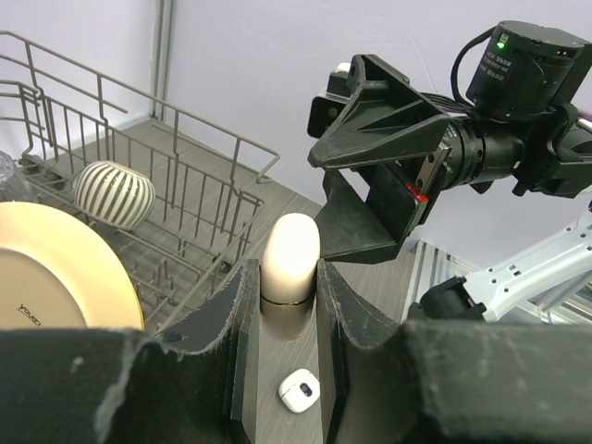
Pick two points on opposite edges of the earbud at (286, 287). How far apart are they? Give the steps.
Real size ≈ 5.1 cm
Edge pixels: (280, 338), (296, 214)
Apparent size = √((296 - 280)² + (338 - 214)²) = 125 px
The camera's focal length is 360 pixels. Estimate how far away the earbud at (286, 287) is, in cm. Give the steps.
Depth = focal length · real size / apparent size = 360 · 5.1 / 125 = 14.7 cm
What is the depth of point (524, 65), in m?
0.235
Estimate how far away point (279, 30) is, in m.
0.720
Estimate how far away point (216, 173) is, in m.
0.798
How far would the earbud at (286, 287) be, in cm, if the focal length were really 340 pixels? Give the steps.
Depth = focal length · real size / apparent size = 340 · 5.1 / 125 = 13.9 cm
